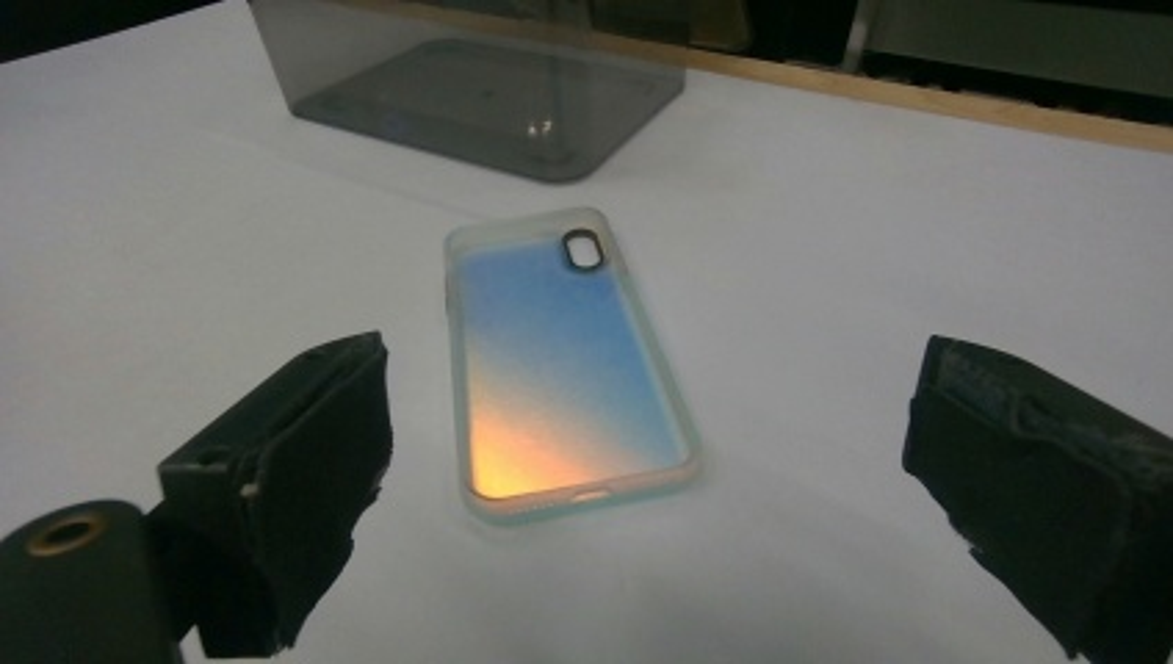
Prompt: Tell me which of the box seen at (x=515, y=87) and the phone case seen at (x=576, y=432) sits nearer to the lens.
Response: The phone case.

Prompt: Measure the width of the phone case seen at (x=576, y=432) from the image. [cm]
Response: Approx. 7.6 centimetres.

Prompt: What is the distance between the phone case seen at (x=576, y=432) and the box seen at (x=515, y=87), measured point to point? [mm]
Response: Approx. 178 millimetres.

